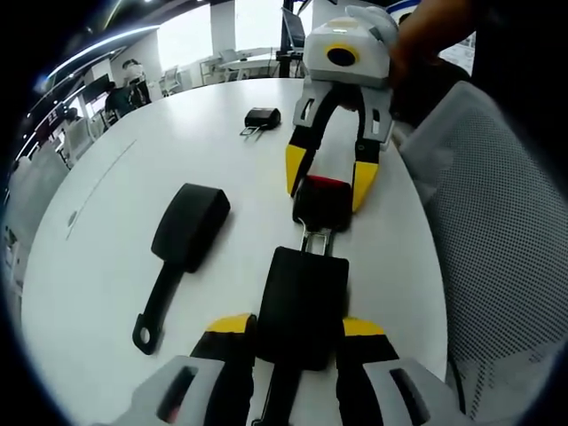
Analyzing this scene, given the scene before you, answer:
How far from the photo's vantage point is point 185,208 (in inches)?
5.63

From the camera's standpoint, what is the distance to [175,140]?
0.268 metres

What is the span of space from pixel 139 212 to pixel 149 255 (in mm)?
72

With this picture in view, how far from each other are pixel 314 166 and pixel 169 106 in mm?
591

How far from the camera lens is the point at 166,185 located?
201 millimetres

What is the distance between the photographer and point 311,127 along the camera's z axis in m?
0.162

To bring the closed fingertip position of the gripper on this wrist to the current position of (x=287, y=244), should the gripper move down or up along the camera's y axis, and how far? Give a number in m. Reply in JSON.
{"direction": "up", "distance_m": 0.043}

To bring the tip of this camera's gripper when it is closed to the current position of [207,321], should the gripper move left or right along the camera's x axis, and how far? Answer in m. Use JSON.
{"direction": "left", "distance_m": 0.068}

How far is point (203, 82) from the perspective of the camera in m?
2.960

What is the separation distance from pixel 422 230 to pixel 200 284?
0.224 metres

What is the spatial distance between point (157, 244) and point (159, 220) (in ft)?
0.188

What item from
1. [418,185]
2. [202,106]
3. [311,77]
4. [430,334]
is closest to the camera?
[430,334]

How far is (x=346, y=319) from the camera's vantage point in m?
0.096

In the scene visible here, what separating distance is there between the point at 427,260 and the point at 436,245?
5.0 cm

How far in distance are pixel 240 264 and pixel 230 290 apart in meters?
0.023

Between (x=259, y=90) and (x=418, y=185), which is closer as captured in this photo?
(x=418, y=185)

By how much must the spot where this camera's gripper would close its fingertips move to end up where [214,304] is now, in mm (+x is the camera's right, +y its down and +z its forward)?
(-64, 3, 12)

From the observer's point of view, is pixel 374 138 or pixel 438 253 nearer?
pixel 374 138

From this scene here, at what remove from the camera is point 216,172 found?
211 millimetres

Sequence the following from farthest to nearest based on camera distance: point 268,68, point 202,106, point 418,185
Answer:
point 268,68, point 202,106, point 418,185

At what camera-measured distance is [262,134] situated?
261mm

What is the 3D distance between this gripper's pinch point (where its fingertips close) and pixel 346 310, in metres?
0.041

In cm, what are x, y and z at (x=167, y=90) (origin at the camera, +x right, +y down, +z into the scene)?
(-263.2, -287.8, 251.2)

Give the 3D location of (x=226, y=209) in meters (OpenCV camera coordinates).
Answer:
(-0.060, -0.016, 0.167)

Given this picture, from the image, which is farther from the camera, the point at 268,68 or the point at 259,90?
the point at 268,68

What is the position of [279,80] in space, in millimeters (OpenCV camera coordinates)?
(-44, -506, 507)

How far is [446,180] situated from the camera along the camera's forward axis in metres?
0.175
